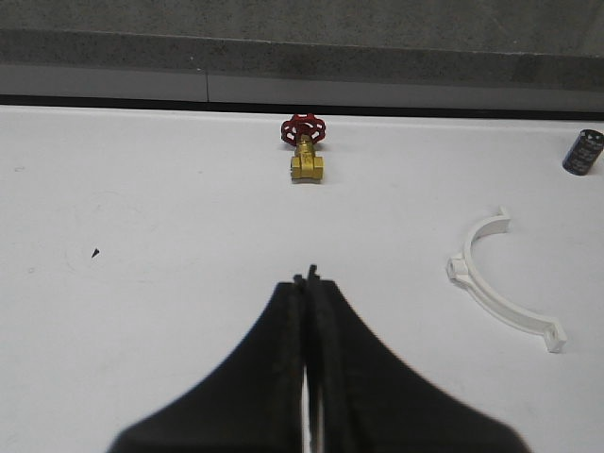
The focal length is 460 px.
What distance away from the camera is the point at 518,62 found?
1.845 ft

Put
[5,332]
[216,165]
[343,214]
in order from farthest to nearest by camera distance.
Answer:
[216,165]
[343,214]
[5,332]

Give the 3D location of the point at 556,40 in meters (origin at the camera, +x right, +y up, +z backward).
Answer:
(0.322, 0.210, -0.593)

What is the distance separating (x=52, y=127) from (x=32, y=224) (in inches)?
6.12

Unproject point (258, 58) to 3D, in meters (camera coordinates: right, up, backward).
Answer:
(-0.052, 0.173, -0.543)

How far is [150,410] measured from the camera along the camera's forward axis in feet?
1.06

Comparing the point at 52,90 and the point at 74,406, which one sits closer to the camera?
the point at 74,406

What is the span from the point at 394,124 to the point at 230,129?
209mm

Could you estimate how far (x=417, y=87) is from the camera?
0.59 m

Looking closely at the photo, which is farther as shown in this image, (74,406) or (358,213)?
(358,213)

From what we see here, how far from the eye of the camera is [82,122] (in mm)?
555

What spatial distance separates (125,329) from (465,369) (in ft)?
0.88

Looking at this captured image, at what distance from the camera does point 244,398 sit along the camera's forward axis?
2.69 inches

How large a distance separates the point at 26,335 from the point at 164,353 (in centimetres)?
10.6

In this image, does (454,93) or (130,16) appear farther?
(454,93)

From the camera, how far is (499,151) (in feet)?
1.88

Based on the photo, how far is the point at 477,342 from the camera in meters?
0.38

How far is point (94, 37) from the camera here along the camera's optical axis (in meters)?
0.51

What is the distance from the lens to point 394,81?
1.897ft

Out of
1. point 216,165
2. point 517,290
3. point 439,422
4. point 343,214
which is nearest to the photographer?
point 439,422

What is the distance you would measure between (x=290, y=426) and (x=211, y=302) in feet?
1.10

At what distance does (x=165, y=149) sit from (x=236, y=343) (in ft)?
0.85

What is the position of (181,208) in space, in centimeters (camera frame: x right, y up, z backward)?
(-12.2, -0.3, -46.6)
